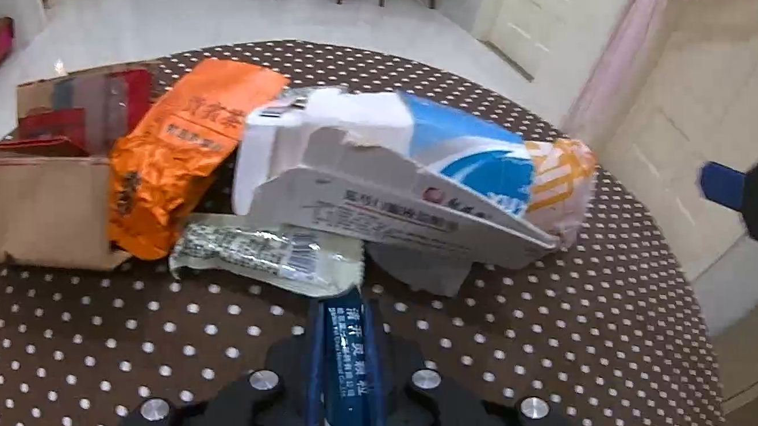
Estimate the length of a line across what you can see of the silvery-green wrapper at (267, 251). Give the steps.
True size ≈ 2.0 cm
Edge pixels: (263, 281), (272, 226)
Apparent size = √((272 - 263)² + (281 - 226)²) = 56 px
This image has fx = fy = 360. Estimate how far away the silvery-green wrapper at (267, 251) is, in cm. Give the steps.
Distance = focal length · true size / apparent size = 360 · 2.0 / 56 = 12.9 cm
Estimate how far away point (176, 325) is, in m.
0.110
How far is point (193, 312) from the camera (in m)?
0.115
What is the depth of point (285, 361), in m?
0.086
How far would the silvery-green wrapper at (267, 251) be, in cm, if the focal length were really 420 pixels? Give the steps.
Distance = focal length · true size / apparent size = 420 · 2.0 / 56 = 15.0 cm
